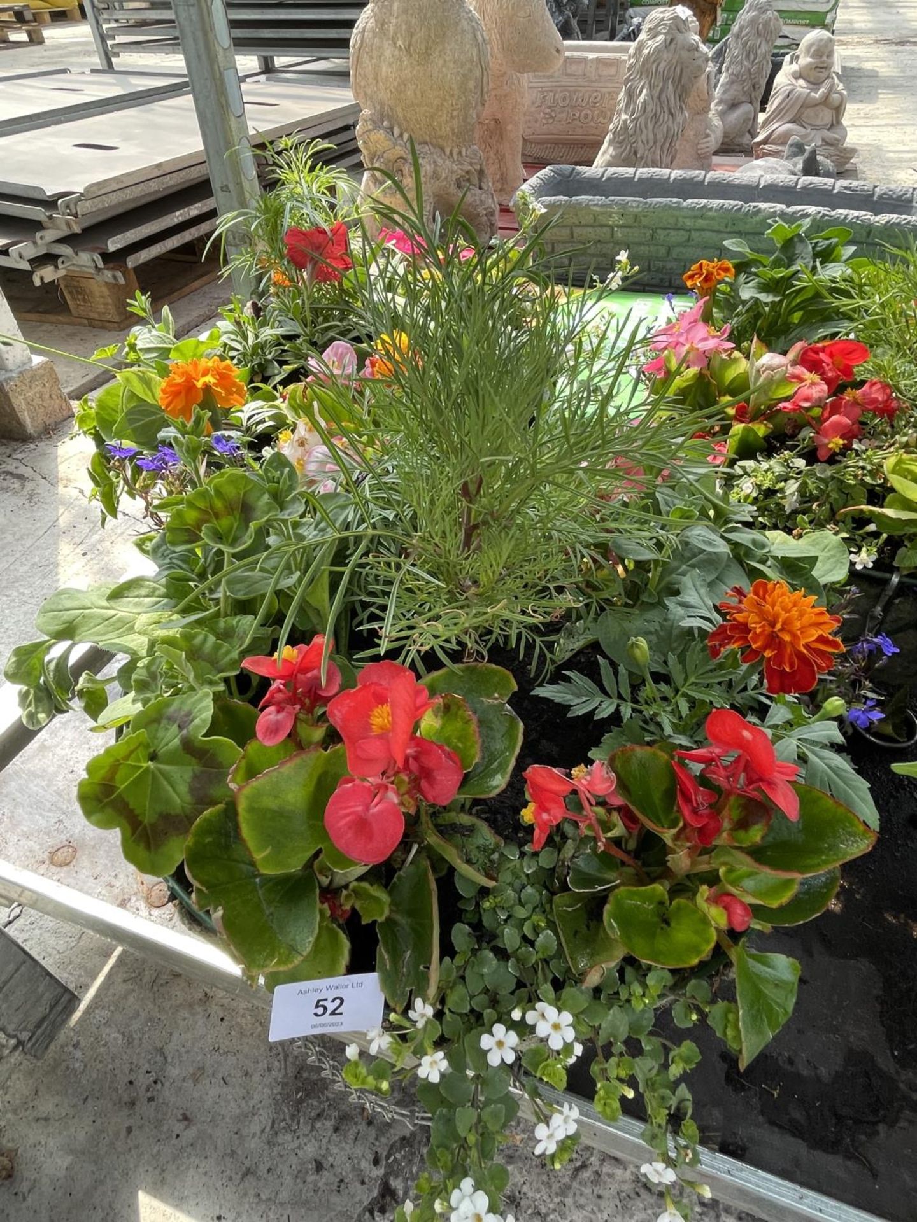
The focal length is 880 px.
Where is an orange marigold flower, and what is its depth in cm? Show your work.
Position in the image: (779, 634)
Endpoints: (719, 604), (833, 661)
Size in pixels = √((833 − 719)² + (661 − 604)²) = 127 px
Real size ≈ 6.8 cm
Distance = focal length × real size ÷ size in pixels = 880 × 6.8 ÷ 127 = 47.1 cm
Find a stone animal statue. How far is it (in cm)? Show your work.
Position in the image: (654, 94)
Endpoints: (631, 167), (680, 14)
Size in pixels = √((680 − 631)² + (167 − 14)²) = 161 px
Real size ≈ 35.4 cm
Distance = focal length × real size ÷ size in pixels = 880 × 35.4 ÷ 161 = 193.5 cm
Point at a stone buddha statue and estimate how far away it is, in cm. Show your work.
Position in the image: (807, 104)
Endpoints: (803, 142), (817, 30)
Size in pixels = √((817 − 803)² + (142 − 30)²) = 113 px
Real size ≈ 33.4 cm
Distance = focal length × real size ÷ size in pixels = 880 × 33.4 ÷ 113 = 260.1 cm
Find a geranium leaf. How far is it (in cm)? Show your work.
Position in the image: (159, 779)
Endpoints: (121, 849), (207, 692)
Size in pixels = √((207 − 121)² + (849 − 692)²) = 179 px
Real size ≈ 9.9 cm
Distance = focal length × real size ÷ size in pixels = 880 × 9.9 ÷ 179 = 48.7 cm
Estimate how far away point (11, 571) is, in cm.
124.3
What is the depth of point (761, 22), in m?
2.848
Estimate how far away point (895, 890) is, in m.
0.656
